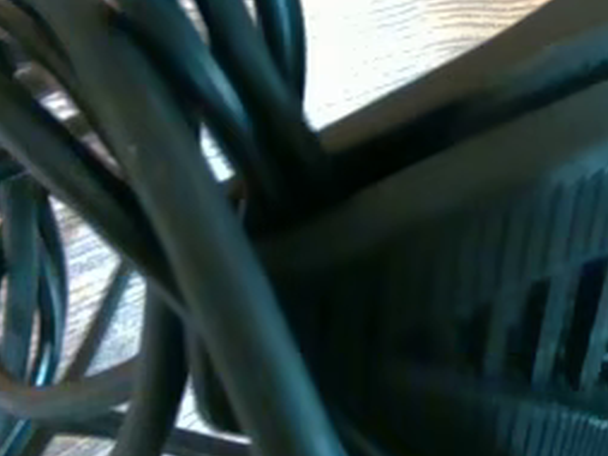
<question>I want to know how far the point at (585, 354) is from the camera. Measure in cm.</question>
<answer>6.8 cm</answer>
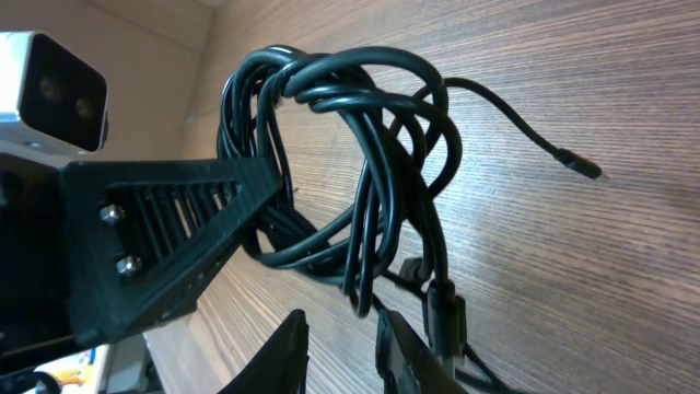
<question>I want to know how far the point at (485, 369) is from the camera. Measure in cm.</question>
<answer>21.0 cm</answer>
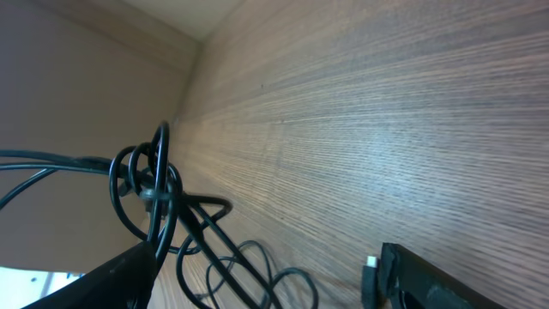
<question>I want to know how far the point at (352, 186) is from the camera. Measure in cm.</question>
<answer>21.4 cm</answer>
